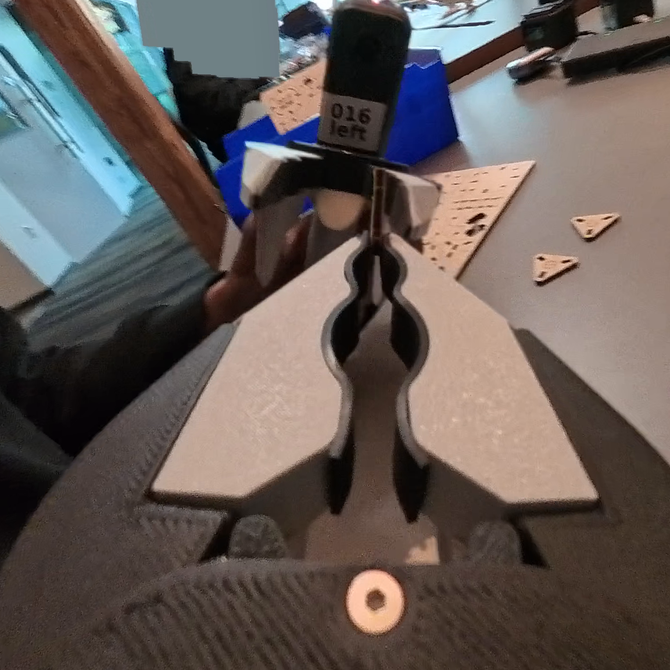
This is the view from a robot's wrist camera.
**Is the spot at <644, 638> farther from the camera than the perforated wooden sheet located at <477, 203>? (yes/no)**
No

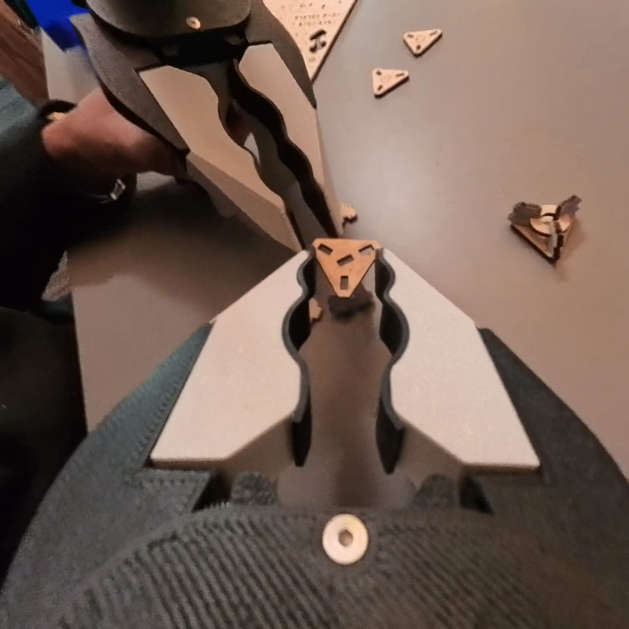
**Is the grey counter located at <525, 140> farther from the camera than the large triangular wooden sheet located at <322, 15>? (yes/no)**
No

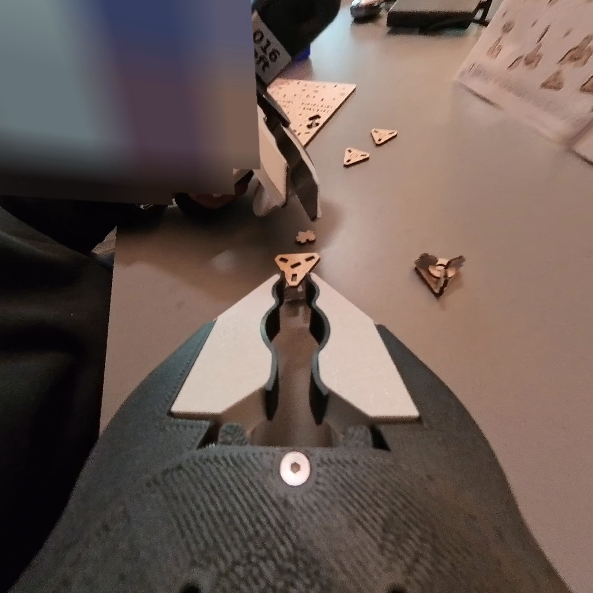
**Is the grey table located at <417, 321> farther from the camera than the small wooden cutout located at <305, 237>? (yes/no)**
No

